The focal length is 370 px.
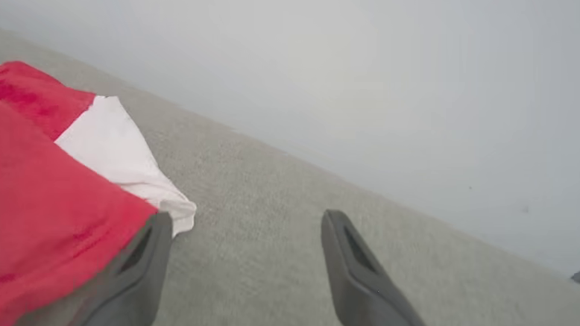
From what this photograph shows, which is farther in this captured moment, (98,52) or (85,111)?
(98,52)

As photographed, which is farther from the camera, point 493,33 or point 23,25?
point 23,25

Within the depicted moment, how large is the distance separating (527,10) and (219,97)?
32.4 centimetres

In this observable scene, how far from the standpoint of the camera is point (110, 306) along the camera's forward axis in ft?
0.24

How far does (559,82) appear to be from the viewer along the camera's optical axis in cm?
37.3

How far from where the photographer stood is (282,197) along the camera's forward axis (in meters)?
0.28

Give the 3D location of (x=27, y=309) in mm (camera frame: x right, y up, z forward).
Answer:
(-103, -58, 133)

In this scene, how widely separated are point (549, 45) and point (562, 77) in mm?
35

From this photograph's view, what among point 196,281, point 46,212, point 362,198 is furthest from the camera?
point 362,198

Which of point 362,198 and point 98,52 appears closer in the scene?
point 362,198

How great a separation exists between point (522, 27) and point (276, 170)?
256mm

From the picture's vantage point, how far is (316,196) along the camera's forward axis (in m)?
0.29

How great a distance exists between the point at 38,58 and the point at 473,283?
421 millimetres

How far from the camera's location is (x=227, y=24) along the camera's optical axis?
1.348 ft

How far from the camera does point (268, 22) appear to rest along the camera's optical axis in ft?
1.31

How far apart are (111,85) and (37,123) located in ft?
0.40

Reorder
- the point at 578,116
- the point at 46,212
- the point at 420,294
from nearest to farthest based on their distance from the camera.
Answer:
the point at 46,212 → the point at 420,294 → the point at 578,116

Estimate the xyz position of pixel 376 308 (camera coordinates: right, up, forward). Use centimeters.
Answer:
(1.7, -3.0, 7.9)

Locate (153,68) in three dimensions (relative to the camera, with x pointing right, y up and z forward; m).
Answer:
(-0.179, 0.125, 0.464)

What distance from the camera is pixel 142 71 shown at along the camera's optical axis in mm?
470

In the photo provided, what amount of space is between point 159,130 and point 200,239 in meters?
0.12

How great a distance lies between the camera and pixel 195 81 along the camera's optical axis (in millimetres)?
462

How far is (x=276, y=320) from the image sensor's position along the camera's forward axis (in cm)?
19.9
